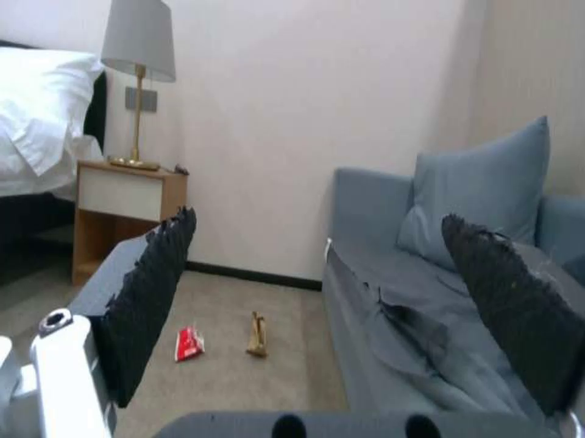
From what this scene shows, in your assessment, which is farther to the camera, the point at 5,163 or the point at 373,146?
the point at 373,146

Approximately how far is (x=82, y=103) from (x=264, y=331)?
1288 mm

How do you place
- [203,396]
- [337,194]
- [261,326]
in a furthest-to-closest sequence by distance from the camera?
1. [337,194]
2. [261,326]
3. [203,396]

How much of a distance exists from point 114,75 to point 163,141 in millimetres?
375

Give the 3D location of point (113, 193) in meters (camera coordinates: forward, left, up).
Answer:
(1.326, 0.811, 0.088)

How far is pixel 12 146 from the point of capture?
1.039 meters

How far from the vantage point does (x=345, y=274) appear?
3.438 ft

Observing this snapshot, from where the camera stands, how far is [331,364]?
1172 millimetres

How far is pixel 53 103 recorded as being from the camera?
4.565ft

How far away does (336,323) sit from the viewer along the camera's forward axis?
1123mm

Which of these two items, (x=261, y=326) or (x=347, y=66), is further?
(x=347, y=66)

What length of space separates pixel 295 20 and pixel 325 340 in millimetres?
1312

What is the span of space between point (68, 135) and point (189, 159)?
64.1cm

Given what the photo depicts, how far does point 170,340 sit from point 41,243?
3.998 ft

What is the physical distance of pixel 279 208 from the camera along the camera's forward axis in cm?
178.6

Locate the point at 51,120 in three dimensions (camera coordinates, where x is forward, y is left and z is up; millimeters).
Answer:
(1145, 941, 287)

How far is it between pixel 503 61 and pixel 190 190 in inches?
69.10

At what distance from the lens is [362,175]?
163.9 cm

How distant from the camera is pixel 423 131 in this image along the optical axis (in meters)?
1.760

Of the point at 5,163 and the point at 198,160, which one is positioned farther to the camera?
the point at 198,160

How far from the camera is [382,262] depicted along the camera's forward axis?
1180 millimetres

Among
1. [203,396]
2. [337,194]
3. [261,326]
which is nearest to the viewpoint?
[203,396]

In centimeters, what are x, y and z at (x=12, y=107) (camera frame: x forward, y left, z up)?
(107.4, 102.0, 30.4)
